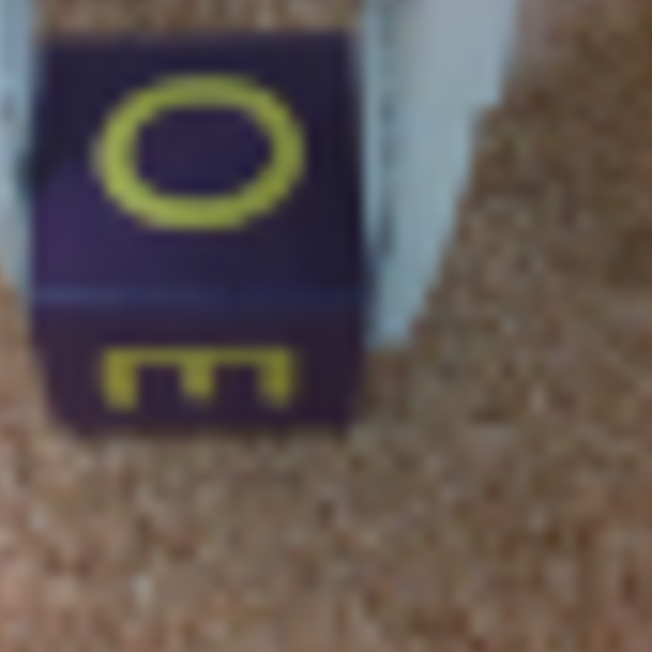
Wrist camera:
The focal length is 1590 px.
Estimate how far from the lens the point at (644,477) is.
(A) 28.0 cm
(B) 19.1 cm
B
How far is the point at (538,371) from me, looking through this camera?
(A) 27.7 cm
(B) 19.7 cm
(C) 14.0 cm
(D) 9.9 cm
B
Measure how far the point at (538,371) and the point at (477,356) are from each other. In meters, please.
0.008 m
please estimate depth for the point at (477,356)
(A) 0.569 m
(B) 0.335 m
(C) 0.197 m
C
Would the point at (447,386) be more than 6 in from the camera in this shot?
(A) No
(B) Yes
B
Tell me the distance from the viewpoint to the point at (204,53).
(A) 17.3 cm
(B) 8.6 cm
A
